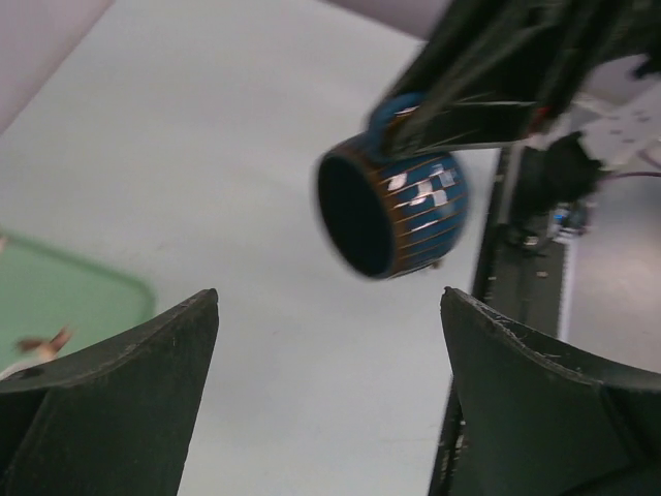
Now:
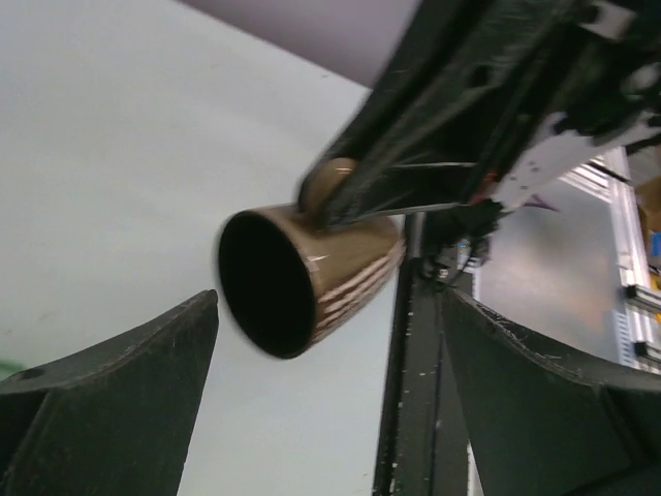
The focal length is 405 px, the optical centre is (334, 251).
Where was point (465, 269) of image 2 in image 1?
[556, 238]
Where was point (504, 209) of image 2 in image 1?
[603, 167]
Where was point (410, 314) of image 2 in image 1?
[492, 278]
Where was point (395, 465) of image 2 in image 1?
[463, 423]
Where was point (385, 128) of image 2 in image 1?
moved
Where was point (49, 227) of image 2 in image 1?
[168, 176]
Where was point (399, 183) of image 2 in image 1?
moved
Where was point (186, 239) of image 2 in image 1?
[277, 191]
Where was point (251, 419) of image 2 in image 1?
[324, 355]
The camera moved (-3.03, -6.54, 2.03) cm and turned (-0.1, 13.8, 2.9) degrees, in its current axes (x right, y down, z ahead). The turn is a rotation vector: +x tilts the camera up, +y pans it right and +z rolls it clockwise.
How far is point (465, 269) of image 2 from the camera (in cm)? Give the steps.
Same point in image 1: (556, 238)
Lens distortion: small
With the camera's turn undone = (556, 238) rotated by (0.1, -13.8, -2.9) degrees = (441, 231)
Shift in y = 231 − 269 = -38 px
Pixels from centre = 231 − 251 = -20 px
Depth = (focal length × move down − pixels from centre × move ahead) / shift = (405 × (-6.54) − (-20) × 2.03) / (-38) = (-2648.7 − (-40.6)) / (-38) = -2608.1 / (-38) = 68.6 cm
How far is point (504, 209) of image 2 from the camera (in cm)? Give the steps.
Same point in image 1: (603, 167)
Lens distortion: small
With the camera's turn undone = (603, 167) rotated by (0.1, -13.8, -2.9) degrees = (476, 166)
Shift in y = 166 − 209 = -43 px
Pixels from centre = 166 − 251 = -85 px
Depth = (focal length × move down − pixels from centre × move ahead) / shift = (405 × (-6.54) − (-85) × 2.03) / (-43) = (-2648.7 − (-172.55)) / (-43) = -2476.15 / (-43) = 57.6 cm
